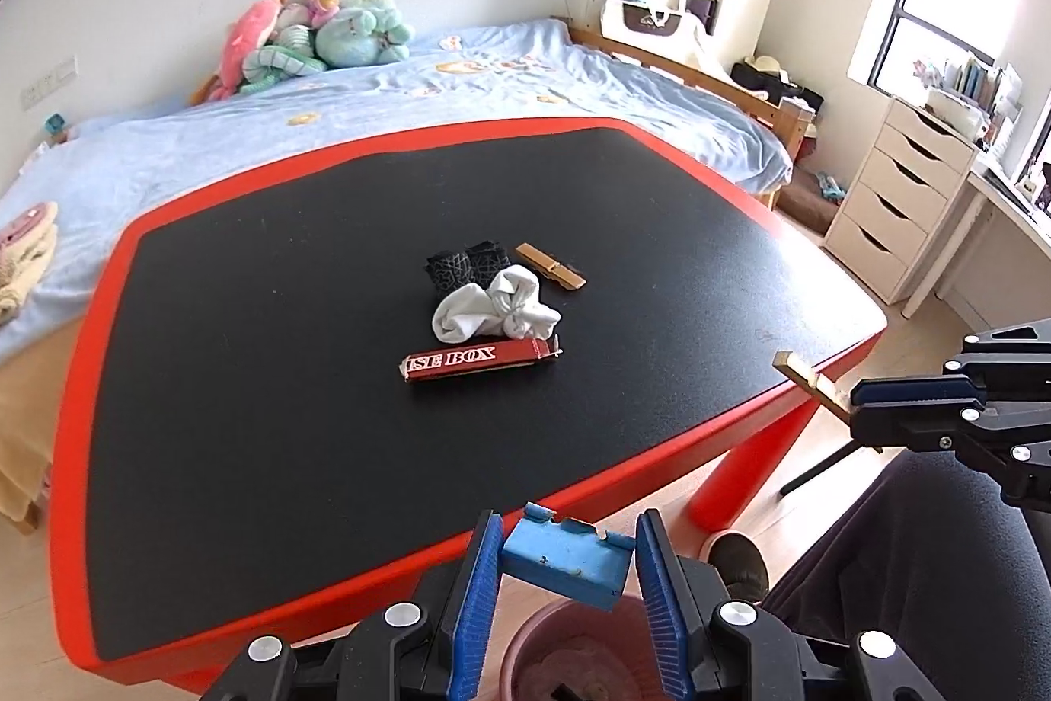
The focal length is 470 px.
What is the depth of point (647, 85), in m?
1.038
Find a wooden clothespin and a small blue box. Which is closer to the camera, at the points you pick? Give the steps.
Wooden clothespin: at (532, 254), depth ~ 33.9 cm
Small blue box: at (562, 557), depth ~ 11.2 cm
Comparison: 11.2 < 33.9
Closer to the camera: small blue box
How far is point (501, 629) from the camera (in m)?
0.613
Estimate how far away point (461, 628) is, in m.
0.078
